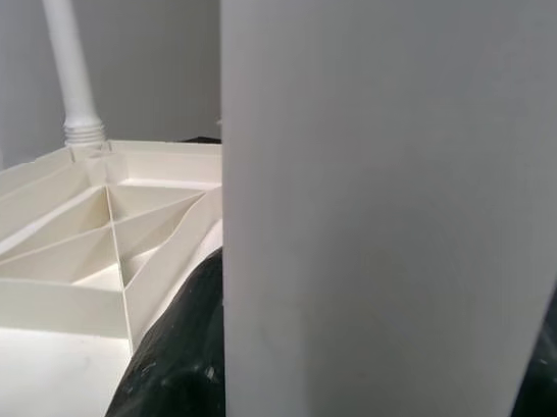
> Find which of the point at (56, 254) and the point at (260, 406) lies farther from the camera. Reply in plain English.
The point at (56, 254), it's more distant.
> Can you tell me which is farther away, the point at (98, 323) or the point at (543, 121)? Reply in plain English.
I think the point at (98, 323).
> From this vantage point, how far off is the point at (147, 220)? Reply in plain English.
Estimated at 13.9 in.
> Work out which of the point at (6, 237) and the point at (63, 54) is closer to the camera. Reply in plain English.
The nearer one is the point at (6, 237).
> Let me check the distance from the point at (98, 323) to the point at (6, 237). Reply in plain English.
6.6 in
